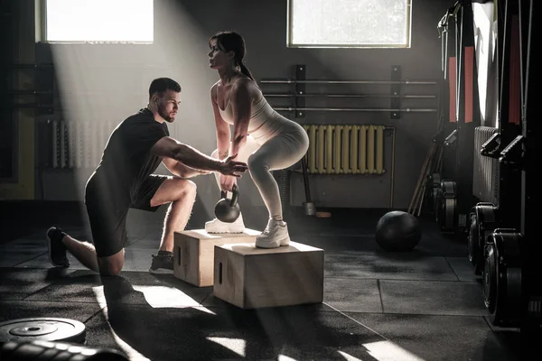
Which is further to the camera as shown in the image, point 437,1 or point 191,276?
point 437,1

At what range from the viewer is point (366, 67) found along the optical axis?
24.7 feet

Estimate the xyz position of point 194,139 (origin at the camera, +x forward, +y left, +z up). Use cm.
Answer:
(779, 83, 45)

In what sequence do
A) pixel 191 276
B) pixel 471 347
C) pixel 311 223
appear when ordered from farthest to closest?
pixel 311 223 → pixel 191 276 → pixel 471 347

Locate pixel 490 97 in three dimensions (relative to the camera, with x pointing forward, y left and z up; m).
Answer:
(5.73, -1.75, 0.67)

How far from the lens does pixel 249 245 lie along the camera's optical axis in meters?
3.53

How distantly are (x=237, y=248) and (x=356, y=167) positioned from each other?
4232mm

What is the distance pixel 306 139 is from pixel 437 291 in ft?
3.56

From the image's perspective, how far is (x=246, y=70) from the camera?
3.62 m

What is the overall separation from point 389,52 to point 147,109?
160 inches

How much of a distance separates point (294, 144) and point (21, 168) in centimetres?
532

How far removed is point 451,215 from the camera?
228 inches

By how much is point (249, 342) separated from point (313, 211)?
4.41 metres

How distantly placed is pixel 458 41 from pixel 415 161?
5.77 feet

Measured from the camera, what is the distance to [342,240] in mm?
5523

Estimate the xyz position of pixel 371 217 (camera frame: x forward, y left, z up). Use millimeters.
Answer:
(6953, -975, -363)

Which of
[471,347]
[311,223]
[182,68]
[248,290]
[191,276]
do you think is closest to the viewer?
[471,347]

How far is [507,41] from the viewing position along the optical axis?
10.7ft

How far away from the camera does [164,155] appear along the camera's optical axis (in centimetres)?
381

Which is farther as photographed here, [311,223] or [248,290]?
[311,223]

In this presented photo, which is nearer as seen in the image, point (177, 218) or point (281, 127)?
point (281, 127)

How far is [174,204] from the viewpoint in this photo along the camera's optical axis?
163 inches

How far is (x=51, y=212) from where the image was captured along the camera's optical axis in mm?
7086
